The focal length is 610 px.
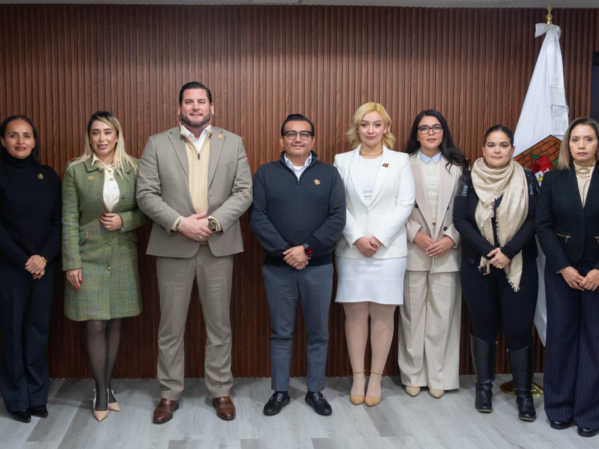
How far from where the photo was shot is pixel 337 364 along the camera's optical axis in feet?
14.1

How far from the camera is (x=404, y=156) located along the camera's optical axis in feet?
12.2

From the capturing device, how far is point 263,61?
4057mm

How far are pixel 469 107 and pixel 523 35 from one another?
0.62 m

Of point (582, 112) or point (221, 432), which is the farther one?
point (582, 112)

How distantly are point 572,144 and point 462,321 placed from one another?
1.49m

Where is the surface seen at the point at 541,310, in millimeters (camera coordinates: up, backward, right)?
(-537, -3999, 1504)

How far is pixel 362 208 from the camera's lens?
3.67 meters

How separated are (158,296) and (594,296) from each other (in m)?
2.60

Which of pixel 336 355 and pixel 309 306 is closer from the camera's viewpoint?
pixel 309 306

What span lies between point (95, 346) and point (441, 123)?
2.46 meters

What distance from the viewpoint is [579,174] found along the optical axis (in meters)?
3.43

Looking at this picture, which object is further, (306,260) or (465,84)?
(465,84)

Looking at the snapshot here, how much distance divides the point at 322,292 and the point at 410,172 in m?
0.89

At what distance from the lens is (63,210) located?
3388mm

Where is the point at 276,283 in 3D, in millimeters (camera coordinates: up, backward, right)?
(-340, -3569, -135)

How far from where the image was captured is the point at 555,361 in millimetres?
3528

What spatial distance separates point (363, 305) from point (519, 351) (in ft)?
3.02

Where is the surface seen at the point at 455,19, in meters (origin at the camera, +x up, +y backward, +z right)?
(1.38, -4.22, 1.04)

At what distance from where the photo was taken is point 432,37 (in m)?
4.21

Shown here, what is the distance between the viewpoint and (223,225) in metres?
3.40
